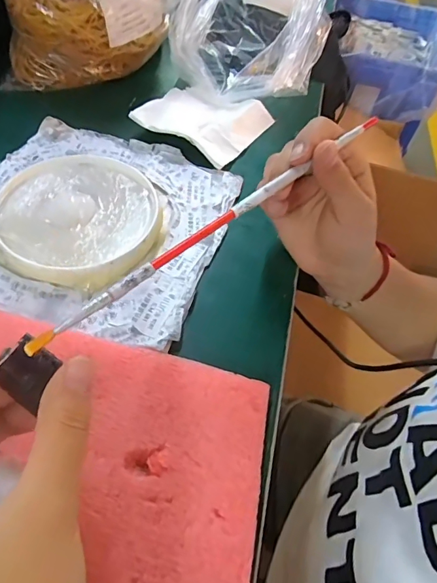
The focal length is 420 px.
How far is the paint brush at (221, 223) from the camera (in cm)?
22.6
